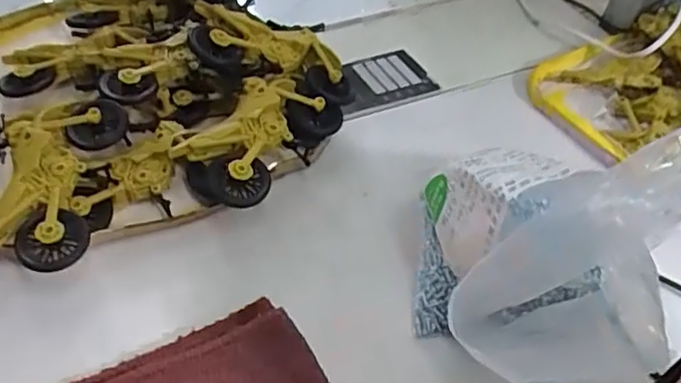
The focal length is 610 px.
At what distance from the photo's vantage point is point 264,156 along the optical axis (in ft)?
1.24

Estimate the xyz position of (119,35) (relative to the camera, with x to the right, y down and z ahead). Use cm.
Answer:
(-16.0, -11.3, 42.6)

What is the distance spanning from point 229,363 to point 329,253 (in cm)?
9.4

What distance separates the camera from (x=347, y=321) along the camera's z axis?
332 millimetres

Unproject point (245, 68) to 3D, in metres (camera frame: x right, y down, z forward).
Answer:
(-0.064, -0.082, 0.403)

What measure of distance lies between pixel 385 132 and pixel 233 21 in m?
0.14

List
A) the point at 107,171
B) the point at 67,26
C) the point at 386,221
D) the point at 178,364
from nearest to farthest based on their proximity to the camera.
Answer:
the point at 178,364, the point at 107,171, the point at 386,221, the point at 67,26

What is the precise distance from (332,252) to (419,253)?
0.167 feet

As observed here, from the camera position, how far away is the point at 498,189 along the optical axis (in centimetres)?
27.2

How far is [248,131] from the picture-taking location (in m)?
0.37

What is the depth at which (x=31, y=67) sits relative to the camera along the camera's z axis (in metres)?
0.40

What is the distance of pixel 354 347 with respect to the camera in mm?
325

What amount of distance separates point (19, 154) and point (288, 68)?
0.18m

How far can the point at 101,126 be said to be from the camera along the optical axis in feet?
1.17

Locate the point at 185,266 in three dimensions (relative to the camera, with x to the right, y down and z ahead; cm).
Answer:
(-9.0, 4.4, 34.8)

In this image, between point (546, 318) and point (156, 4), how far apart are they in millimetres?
342

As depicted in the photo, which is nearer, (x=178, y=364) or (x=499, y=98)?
(x=178, y=364)

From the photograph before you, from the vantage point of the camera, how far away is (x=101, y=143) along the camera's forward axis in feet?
1.17

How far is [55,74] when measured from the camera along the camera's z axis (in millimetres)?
405

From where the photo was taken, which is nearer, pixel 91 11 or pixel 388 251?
pixel 388 251

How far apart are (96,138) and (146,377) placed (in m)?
0.15

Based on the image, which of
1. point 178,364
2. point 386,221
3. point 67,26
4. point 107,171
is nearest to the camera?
point 178,364

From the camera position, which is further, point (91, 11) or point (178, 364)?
point (91, 11)
